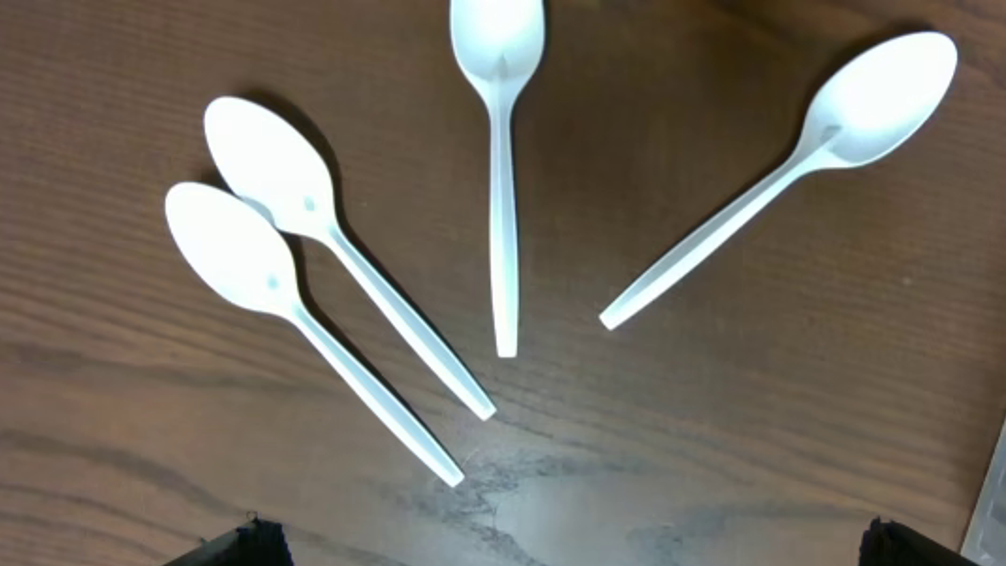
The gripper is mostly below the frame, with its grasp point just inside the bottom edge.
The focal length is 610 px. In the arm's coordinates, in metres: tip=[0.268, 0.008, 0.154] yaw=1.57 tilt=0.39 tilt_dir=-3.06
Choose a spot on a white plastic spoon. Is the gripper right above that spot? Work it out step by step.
White plastic spoon: at (271, 166)
Going straight down, the gripper lands at: (577, 392)
Offset right in the image ≈ -0.127 m
Offset up in the image ≈ 0.093 m
Image right, in the arm's axes = (cos(yaw), sin(yaw)) = (cos(1.57), sin(1.57)) = (0.001, 1.000)
Image up, in the arm's axes = (-sin(yaw), cos(yaw)) = (-1.000, 0.001)
Move = offset right · image right + offset up · image up = -0.127 · (0.001, 1.000) + 0.093 · (-1.000, 0.001) = (-0.093, -0.127) m
Target = tip + move = (0.268, 0.008) + (-0.093, -0.127) = (0.175, -0.119) m
Distance to move = √((-0.093)² + (-0.127)²) = 0.157 m
Lined up (within 0.02 m)? 0.157 ≥ 0.02, so no
